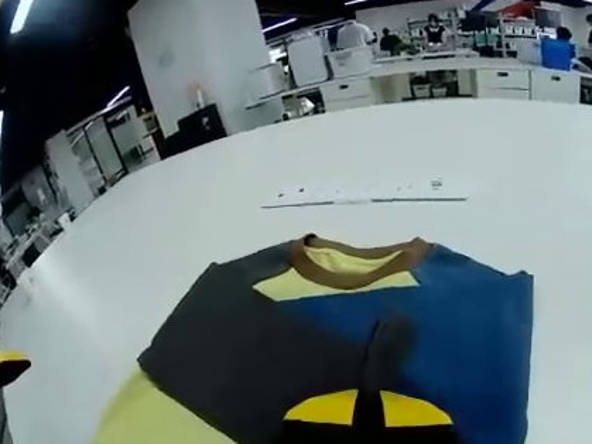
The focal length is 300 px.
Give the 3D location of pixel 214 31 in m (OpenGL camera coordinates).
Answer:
(-0.836, 1.714, -2.252)

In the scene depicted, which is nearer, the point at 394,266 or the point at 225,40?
the point at 394,266

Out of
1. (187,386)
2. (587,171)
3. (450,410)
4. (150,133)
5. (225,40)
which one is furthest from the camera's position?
(150,133)

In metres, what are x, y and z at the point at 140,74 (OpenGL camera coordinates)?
(-1.785, 1.617, -2.675)

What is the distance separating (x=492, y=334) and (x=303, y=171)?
1.384 ft

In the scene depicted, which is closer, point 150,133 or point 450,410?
point 450,410

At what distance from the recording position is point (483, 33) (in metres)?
3.64

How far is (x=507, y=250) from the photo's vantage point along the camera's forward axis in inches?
8.45

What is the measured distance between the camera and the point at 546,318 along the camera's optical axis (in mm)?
147

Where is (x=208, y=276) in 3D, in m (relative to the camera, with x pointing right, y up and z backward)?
(-0.103, -0.060, -0.333)

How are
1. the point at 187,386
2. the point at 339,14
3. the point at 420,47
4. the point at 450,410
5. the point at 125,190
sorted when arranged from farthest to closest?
the point at 339,14 > the point at 420,47 > the point at 125,190 > the point at 187,386 > the point at 450,410

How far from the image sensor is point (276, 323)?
23.8 cm

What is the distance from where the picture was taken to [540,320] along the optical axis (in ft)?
0.49

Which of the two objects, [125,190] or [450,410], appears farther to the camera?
[125,190]

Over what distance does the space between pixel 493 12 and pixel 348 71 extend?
414.3cm

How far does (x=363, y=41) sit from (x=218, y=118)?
2395mm

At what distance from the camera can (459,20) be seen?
3851mm

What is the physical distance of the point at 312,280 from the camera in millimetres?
269

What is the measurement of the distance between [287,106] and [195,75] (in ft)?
3.54

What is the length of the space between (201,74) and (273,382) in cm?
275.0

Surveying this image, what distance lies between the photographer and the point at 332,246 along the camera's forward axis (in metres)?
0.30

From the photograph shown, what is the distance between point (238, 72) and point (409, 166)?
2614 mm

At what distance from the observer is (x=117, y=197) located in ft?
3.67
